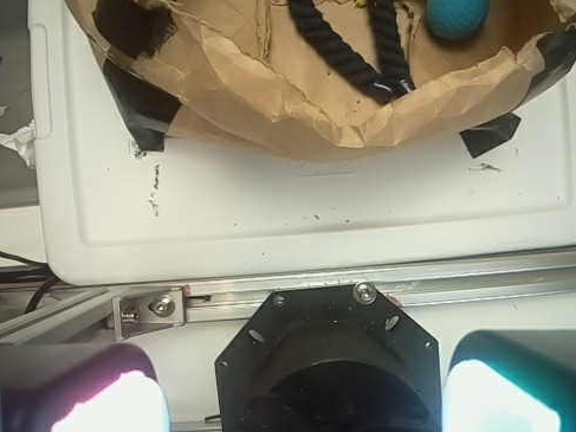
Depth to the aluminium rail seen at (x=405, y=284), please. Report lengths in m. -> about 0.273 meters
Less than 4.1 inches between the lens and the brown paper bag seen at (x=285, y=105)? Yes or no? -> no
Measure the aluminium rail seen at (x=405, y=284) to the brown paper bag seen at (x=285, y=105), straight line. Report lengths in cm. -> about 17.2 centimeters
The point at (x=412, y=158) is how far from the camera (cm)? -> about 27.9 centimeters
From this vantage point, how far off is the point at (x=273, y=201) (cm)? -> about 27.8 centimeters
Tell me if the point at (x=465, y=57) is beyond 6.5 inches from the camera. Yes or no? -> yes
